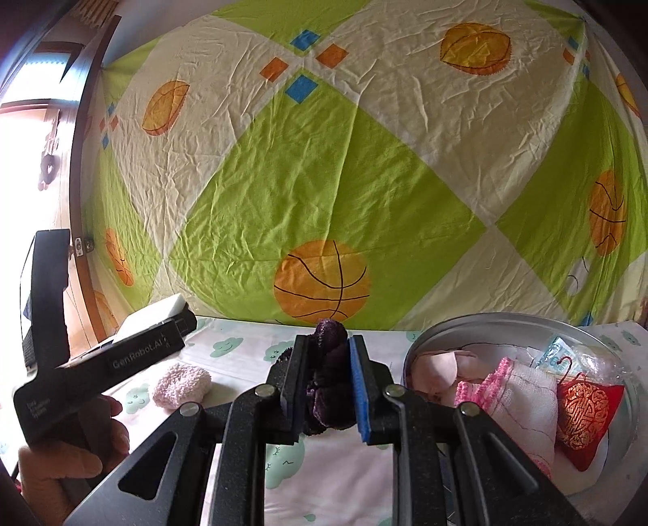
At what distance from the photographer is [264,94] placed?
288 mm

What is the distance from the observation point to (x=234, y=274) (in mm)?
391

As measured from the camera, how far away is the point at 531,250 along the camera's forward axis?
11.57 inches

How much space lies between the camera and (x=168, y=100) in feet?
1.04

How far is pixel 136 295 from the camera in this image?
52.4cm

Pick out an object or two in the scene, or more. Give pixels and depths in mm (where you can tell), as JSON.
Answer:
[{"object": "red embroidered sachet", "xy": [583, 409]}, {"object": "round metal tin", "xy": [506, 320], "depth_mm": 266}, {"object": "pink fluffy puff", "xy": [182, 384], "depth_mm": 230}]

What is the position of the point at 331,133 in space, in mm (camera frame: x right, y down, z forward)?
(6, -193, 290)

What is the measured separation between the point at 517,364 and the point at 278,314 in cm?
35.9

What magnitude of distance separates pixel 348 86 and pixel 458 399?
37.7cm

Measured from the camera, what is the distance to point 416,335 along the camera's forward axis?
1.182 feet

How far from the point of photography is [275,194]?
1.083ft

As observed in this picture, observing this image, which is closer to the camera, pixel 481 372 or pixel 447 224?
pixel 481 372

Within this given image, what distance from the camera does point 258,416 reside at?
0.06 meters

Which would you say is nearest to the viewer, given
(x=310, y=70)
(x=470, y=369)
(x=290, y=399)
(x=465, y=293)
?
(x=290, y=399)

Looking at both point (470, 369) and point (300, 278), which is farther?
point (300, 278)

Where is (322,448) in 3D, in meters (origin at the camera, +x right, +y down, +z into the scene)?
(-0.004, 0.154, 0.187)

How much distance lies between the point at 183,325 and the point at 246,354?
203 mm

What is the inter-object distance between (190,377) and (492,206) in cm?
44.6
